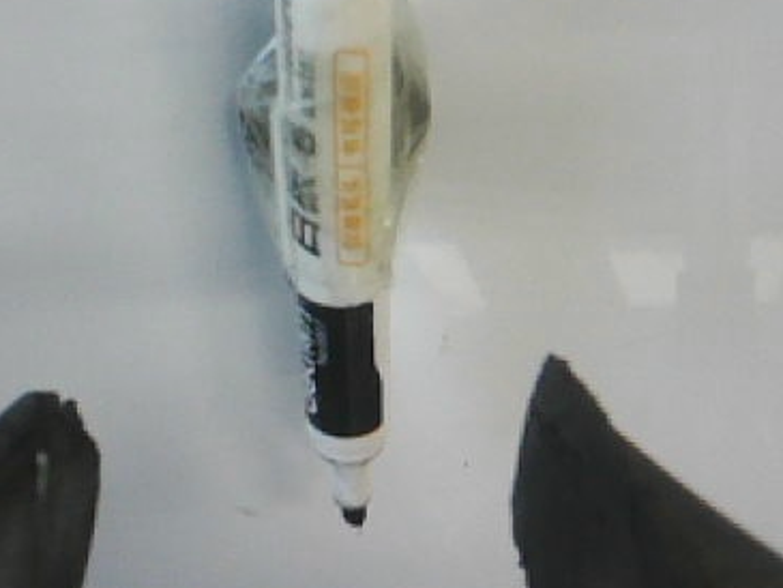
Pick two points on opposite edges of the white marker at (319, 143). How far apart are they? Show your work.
True size ≈ 1.8 cm
Edge pixels: (273, 143), (391, 143)
Apparent size = 391 − 273 = 118 px
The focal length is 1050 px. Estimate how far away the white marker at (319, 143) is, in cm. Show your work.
Depth = focal length × true size ÷ apparent size = 1050 × 1.8 ÷ 118 = 16.0 cm
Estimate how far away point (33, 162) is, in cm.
17.7
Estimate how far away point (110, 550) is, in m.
0.24
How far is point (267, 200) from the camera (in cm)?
17.8
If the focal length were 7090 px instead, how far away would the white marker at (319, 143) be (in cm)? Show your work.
Depth = focal length × true size ÷ apparent size = 7090 × 1.8 ÷ 118 = 108.2 cm
